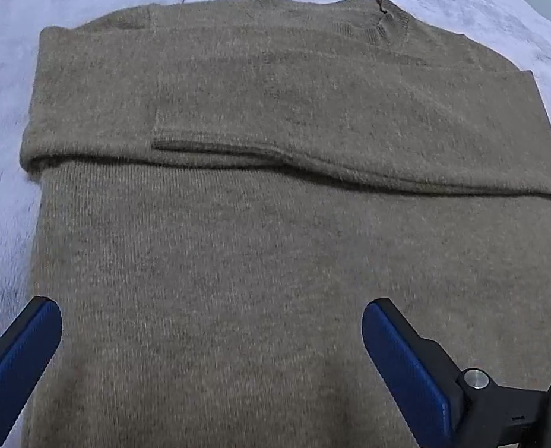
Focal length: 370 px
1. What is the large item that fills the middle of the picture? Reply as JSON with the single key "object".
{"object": "brown knit garment, partly folded"}
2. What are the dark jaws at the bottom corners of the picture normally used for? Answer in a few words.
Gripping and picking things up
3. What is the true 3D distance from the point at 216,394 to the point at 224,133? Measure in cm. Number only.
13.0
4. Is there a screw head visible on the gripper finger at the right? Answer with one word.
Yes
